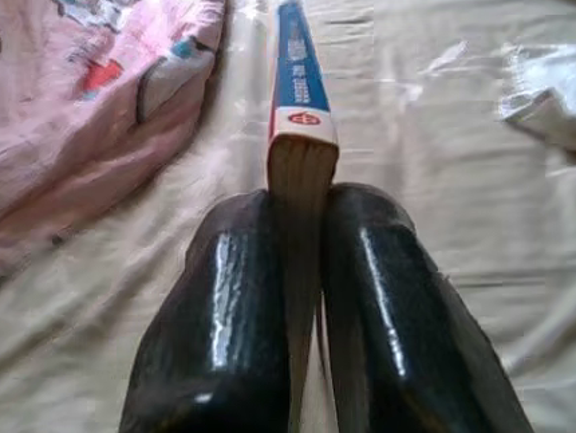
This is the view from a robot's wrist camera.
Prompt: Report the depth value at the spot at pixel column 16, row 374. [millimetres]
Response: 465 millimetres

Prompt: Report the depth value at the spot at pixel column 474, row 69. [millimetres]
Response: 618 millimetres

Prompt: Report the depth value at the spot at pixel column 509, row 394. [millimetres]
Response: 65 millimetres

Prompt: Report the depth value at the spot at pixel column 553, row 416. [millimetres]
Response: 373 millimetres

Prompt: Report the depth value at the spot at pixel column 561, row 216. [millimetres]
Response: 476 millimetres

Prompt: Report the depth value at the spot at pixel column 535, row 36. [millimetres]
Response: 630 millimetres

